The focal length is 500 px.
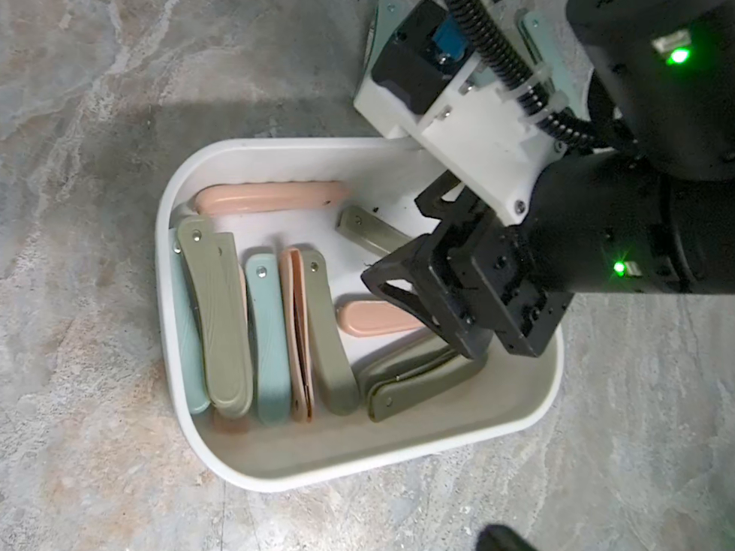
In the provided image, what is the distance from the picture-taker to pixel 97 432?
9.70 inches

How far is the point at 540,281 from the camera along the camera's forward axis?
270 millimetres

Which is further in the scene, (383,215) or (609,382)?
(609,382)

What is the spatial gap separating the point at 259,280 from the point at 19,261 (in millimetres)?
139

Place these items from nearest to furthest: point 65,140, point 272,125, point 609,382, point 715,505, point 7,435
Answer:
point 7,435, point 65,140, point 272,125, point 609,382, point 715,505

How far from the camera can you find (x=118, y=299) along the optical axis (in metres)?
0.263

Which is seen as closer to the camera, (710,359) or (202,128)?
(202,128)

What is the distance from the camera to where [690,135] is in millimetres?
191

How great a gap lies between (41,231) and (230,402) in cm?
13.8

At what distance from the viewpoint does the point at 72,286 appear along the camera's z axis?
0.249 m

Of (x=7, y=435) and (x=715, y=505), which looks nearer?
(x=7, y=435)

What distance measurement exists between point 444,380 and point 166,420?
179mm

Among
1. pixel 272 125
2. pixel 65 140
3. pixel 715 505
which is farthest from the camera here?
pixel 715 505

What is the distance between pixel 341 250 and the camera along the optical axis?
0.353 meters

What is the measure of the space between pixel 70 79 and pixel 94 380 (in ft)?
0.550

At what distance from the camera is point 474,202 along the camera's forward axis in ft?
0.885

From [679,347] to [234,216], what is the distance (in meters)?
0.413

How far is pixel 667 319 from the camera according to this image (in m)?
0.528

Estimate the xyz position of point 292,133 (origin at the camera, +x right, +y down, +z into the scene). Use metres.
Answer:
(-0.053, -0.092, 0.346)

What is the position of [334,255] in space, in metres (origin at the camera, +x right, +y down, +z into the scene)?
(-0.025, -0.013, 0.349)

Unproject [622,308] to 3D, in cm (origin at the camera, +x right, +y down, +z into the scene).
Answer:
(19.8, 2.5, 49.9)

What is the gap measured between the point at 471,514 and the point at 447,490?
0.024m

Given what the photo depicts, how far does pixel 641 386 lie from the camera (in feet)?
1.630
